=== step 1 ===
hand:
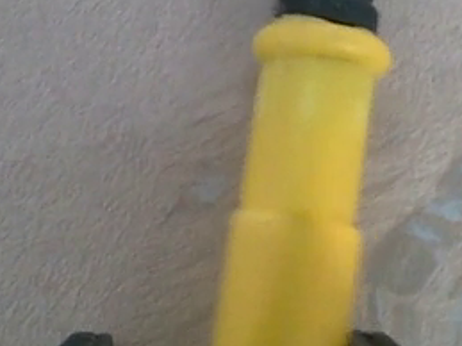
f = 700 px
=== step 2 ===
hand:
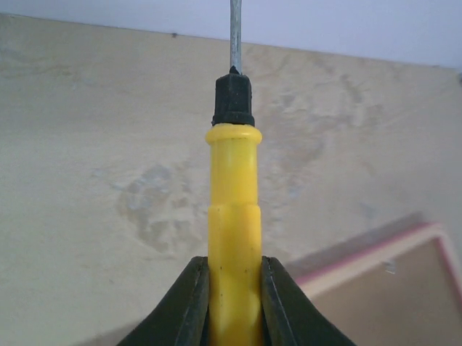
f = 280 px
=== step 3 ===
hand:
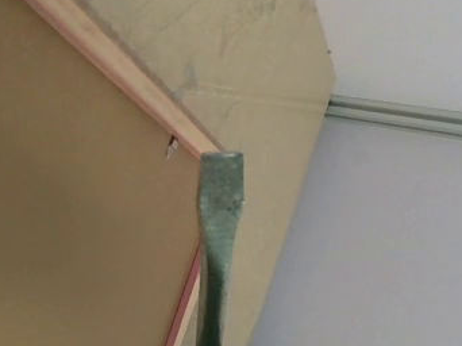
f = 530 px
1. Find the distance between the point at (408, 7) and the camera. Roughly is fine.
620 mm
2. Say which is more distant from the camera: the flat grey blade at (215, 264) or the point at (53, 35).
the point at (53, 35)
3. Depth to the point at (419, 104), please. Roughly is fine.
808 mm
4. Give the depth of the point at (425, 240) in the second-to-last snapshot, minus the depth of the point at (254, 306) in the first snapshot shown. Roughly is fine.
271 mm
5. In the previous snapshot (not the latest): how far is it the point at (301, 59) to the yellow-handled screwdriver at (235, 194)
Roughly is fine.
339 mm
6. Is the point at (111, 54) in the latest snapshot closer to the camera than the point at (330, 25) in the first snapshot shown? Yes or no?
no
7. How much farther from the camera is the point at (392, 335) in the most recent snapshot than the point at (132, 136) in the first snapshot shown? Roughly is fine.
619 mm
